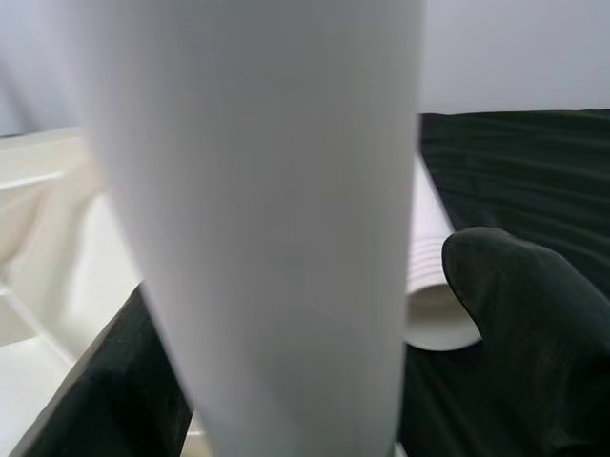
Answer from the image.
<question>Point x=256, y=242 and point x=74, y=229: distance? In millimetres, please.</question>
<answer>272 mm.</answer>
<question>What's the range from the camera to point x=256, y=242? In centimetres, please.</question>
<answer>6 cm.</answer>
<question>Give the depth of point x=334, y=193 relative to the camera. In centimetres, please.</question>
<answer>7 cm.</answer>
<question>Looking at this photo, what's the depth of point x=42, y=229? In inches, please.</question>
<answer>11 in.</answer>
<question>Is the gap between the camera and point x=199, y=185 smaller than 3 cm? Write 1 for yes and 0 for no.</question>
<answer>0</answer>
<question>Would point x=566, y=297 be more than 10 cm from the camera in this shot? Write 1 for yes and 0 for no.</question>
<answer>0</answer>
